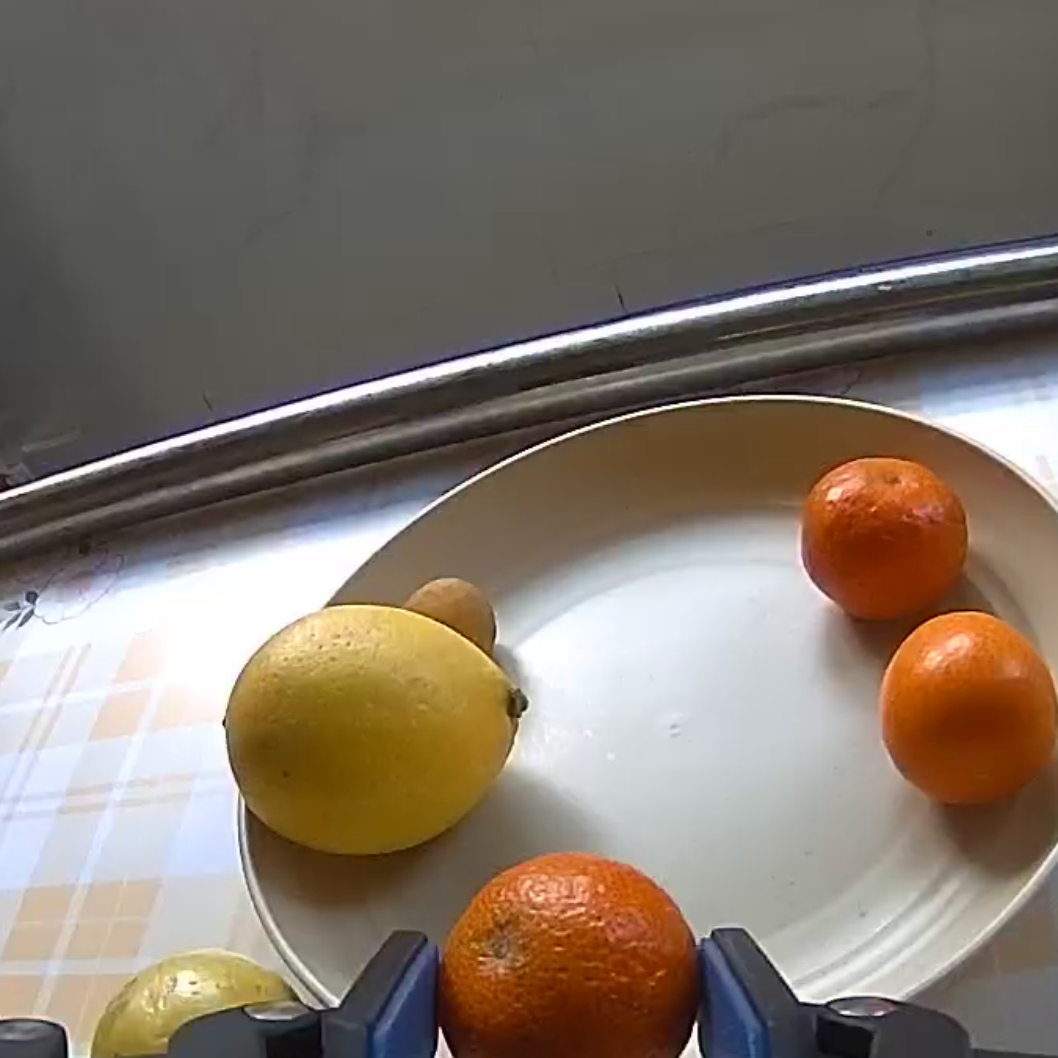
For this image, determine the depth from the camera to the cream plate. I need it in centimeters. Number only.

26.3

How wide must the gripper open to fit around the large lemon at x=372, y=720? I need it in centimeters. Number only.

5.6

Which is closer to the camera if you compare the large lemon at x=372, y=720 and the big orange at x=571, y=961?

big orange

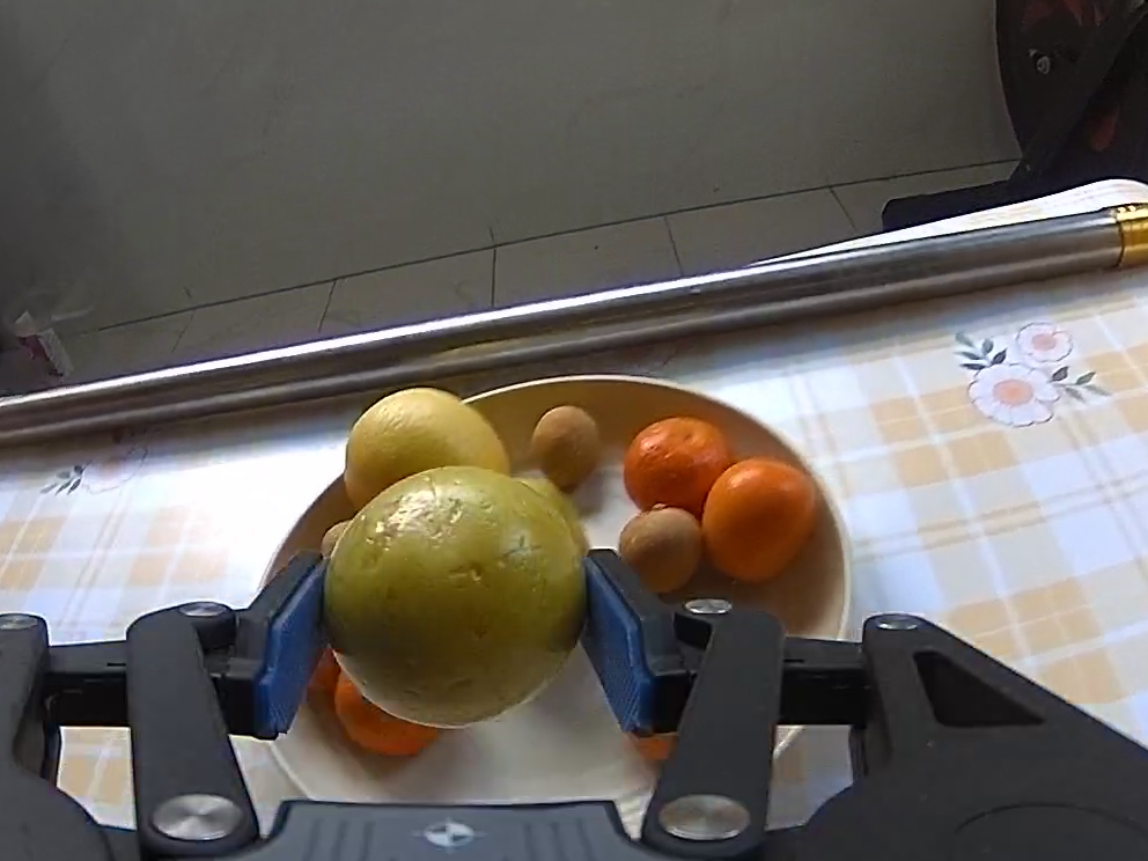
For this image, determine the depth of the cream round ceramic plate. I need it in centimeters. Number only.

23.8

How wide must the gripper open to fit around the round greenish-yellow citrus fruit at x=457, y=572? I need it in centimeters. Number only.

4.0

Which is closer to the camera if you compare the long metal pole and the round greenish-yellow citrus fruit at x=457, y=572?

round greenish-yellow citrus fruit

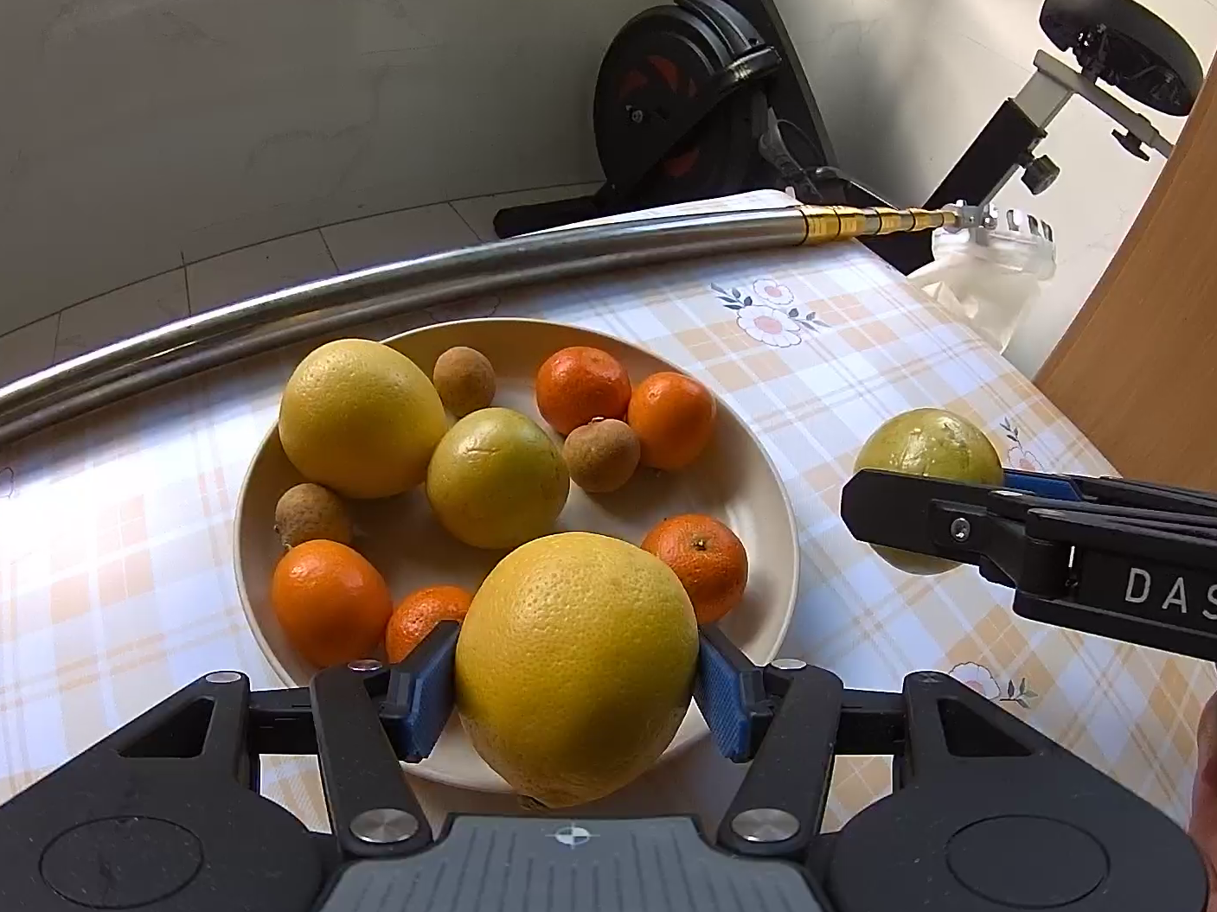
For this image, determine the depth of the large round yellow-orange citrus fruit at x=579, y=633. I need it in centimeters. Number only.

11.6

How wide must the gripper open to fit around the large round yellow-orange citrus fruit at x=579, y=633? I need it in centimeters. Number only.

4.8

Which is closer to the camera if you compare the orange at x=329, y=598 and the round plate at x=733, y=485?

orange

